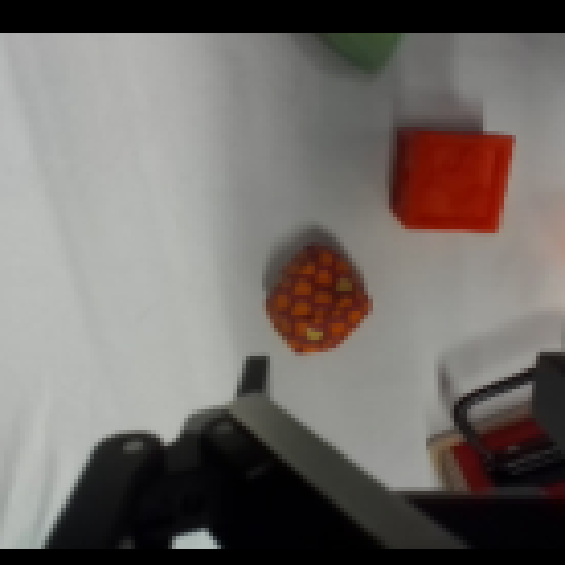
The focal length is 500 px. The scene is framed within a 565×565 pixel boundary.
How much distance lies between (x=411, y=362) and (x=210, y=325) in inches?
6.07

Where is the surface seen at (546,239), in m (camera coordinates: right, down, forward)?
(0.185, -0.030, 0.339)

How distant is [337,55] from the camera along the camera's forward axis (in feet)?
1.019

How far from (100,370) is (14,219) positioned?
12.5 cm

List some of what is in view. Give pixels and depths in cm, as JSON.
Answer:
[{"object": "red cube", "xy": [452, 178], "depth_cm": 28.2}]

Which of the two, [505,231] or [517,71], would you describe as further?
[505,231]

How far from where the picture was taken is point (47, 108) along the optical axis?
329 mm

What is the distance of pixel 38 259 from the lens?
0.361 m

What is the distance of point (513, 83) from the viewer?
31.0cm

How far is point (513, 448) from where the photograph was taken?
0.355m

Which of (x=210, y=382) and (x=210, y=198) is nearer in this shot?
(x=210, y=198)

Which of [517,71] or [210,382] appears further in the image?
[210,382]

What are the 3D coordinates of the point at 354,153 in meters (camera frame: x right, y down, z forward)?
(0.048, -0.085, 0.328)

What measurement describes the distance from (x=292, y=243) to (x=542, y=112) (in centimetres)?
18.3

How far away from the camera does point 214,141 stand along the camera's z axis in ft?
1.082

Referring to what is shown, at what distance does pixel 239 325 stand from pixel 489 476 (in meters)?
0.213

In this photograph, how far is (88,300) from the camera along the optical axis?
0.368 metres

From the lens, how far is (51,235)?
1.164ft
